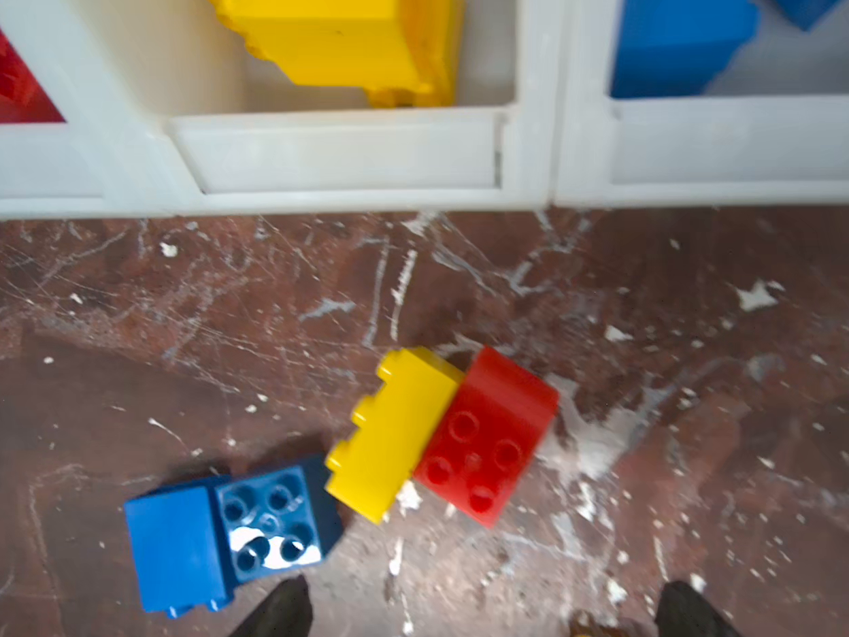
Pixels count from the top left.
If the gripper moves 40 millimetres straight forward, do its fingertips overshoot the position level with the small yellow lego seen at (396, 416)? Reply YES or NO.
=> NO.
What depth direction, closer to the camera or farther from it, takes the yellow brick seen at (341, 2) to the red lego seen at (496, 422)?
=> Farther.
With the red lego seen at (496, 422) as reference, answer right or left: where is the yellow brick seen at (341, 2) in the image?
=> Left.
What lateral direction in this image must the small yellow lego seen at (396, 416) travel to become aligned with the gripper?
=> Right.
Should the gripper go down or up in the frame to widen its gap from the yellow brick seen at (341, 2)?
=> Down.
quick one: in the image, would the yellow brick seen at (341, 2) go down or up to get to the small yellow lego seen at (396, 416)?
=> Down.
